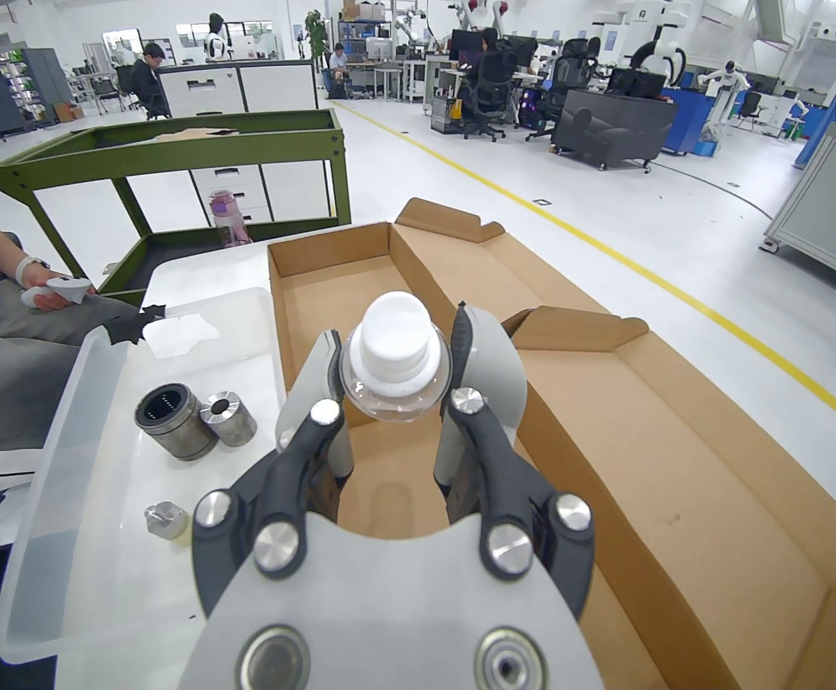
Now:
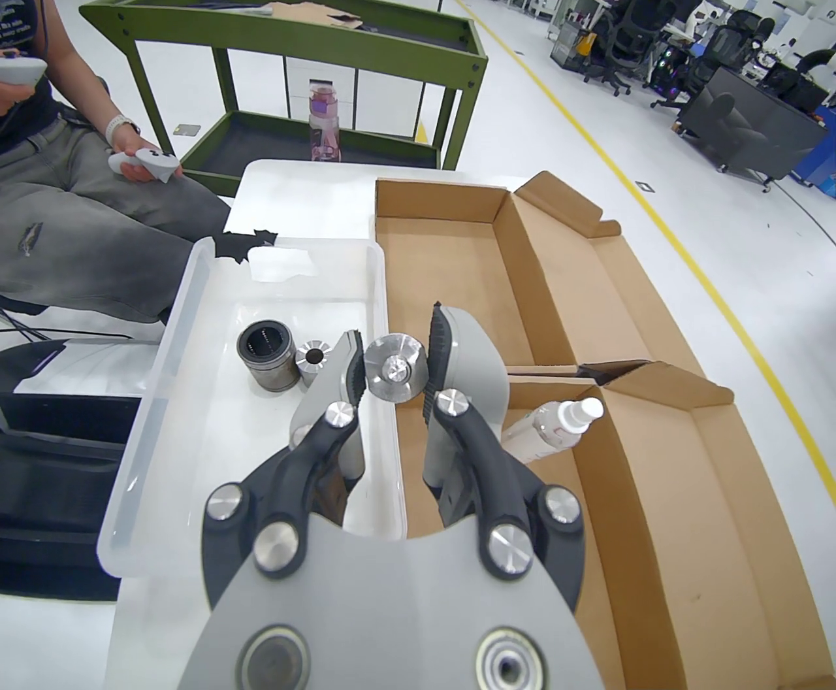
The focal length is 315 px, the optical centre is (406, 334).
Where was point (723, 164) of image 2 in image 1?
[602, 164]
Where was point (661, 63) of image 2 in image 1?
[522, 104]
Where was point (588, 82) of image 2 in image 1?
[468, 138]
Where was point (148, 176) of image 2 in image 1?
[62, 302]
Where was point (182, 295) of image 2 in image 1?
[74, 382]
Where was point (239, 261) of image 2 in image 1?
[136, 342]
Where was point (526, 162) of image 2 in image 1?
hidden
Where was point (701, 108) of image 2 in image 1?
[566, 126]
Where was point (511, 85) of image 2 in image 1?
[405, 158]
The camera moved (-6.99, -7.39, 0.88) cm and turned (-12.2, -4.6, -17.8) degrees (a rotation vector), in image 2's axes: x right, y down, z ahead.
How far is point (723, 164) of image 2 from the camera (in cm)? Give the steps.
Match in image 1: (602, 164)
Lens distortion: too large to triangulate
Estimated depth ≈ 251.8 cm
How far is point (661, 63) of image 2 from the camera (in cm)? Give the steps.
Match in image 1: (522, 104)
Lens distortion: too large to triangulate
Estimated depth ≈ 346.9 cm
